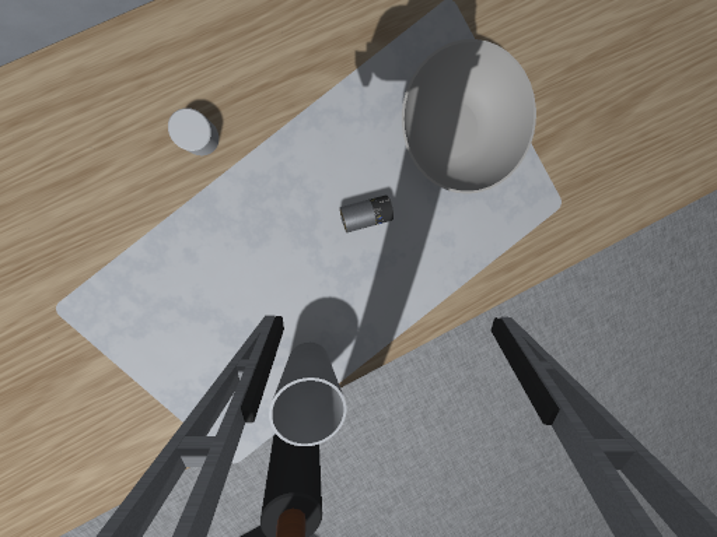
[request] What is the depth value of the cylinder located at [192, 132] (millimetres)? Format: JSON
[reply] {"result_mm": 325}
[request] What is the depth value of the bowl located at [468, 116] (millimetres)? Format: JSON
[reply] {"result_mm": 396}
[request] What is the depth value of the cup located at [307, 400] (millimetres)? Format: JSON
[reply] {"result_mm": 388}
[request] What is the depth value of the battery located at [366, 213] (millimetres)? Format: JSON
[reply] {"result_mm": 370}
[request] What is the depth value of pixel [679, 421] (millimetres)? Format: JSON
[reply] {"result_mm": 1452}
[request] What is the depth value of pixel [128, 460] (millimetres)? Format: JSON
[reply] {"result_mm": 415}
